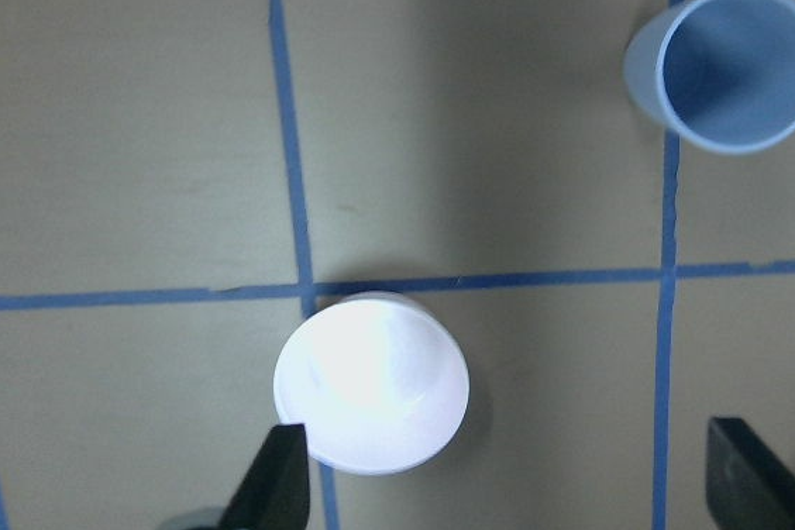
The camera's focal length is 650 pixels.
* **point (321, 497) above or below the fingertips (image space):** Below
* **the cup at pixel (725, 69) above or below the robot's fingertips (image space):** Above
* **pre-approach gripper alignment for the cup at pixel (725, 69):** Right 5.7 inches; up 4.2 inches
